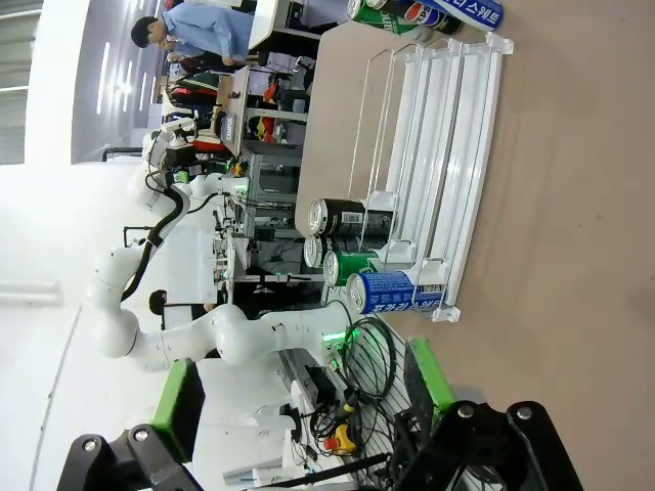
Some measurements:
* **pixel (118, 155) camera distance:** 359 cm
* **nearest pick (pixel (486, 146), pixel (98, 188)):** pixel (486, 146)
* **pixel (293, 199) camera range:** 282 cm
